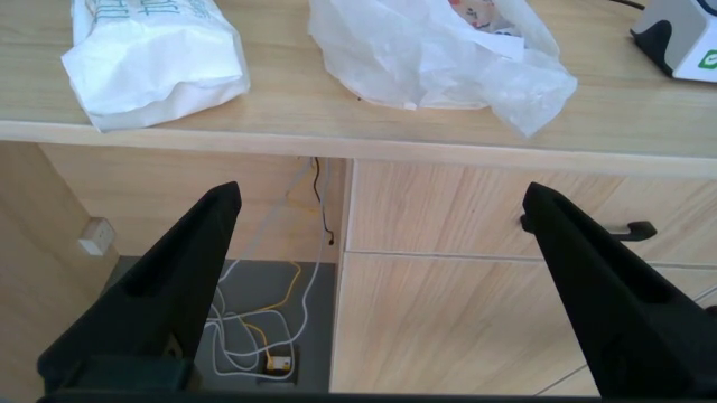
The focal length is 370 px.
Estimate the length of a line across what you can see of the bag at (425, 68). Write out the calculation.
Actual span ~ 18.7 cm
Edge pixels: (326, 68), (562, 68)
Span in pixels = 562 - 326 = 236 px
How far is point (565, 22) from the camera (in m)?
0.449
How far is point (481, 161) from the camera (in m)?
0.295
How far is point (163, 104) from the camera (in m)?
0.253
